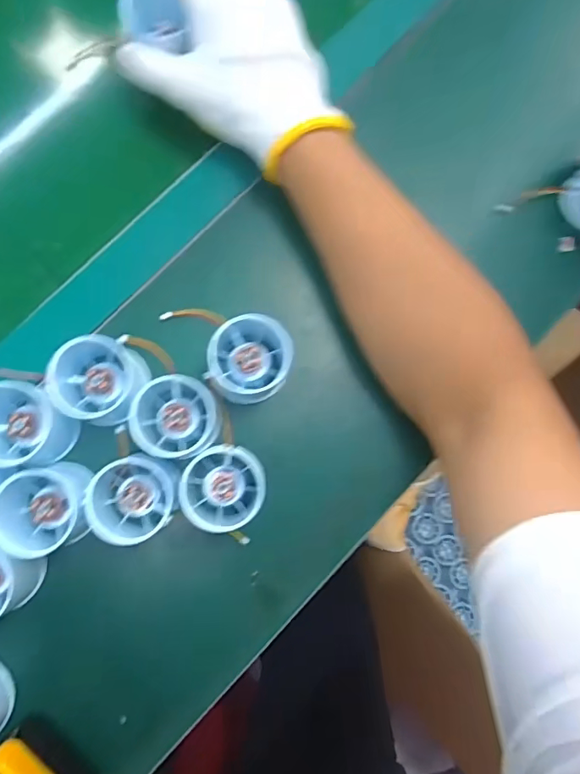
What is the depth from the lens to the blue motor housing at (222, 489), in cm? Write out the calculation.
Edges: (222, 444), (222, 534)
True span parallel to the image plane ≈ 6.2 cm
Span in the image = 534 - 444 = 90 px
Focal length ≈ 490 px
Distance = focal length * true span / span in the image = 490 * 6.2 / 90 = 33.8 cm
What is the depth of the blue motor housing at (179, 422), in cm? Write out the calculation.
Edges: (127, 419), (219, 419)
True span parallel to the image plane ≈ 6.5 cm
Span in the image = 219 - 127 = 92 px
Distance = focal length * true span / span in the image = 490 * 6.5 / 92 = 34.6 cm
